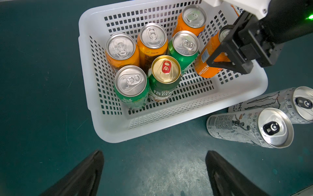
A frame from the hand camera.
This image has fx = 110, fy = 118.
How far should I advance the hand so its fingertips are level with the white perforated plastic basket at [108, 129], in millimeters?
80 millimeters

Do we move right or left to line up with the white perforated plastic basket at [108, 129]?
left

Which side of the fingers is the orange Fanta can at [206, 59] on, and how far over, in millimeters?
right: 112 millimeters

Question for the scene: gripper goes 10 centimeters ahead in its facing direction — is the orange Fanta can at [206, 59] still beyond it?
yes

